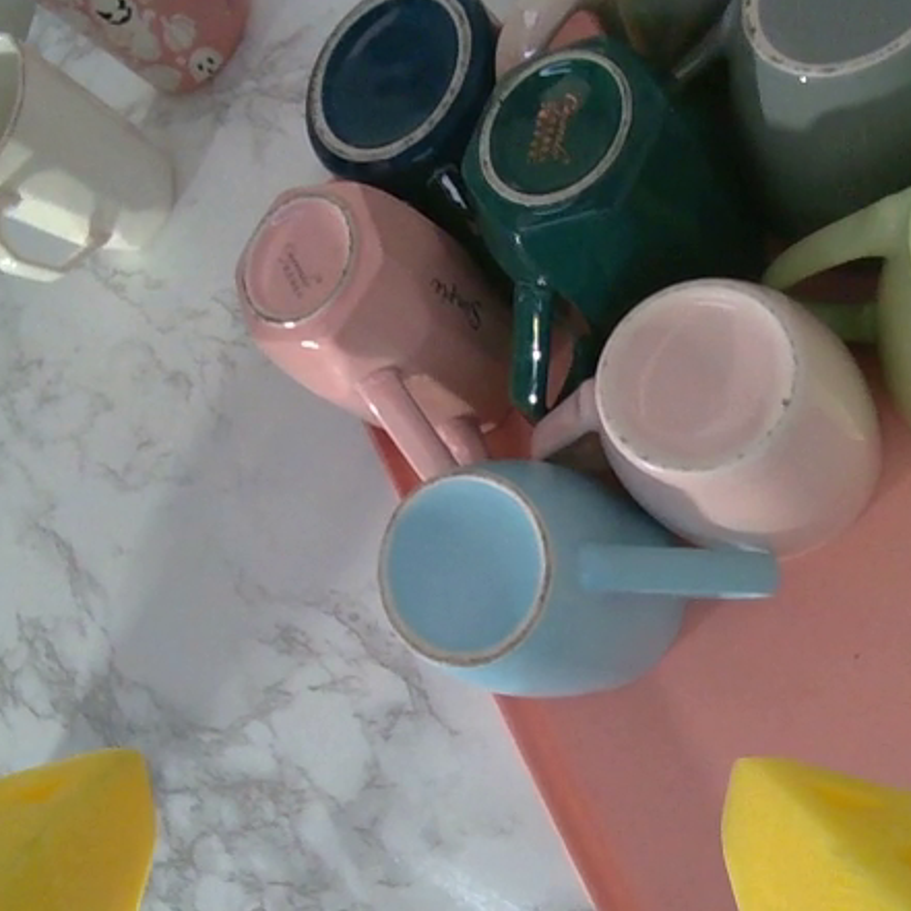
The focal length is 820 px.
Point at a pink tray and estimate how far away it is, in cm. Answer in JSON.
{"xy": [847, 701], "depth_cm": 26.9}
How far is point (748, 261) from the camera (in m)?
0.263
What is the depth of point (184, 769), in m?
0.412
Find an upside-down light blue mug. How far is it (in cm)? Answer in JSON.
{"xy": [527, 575], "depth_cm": 22.3}
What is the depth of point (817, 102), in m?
0.213
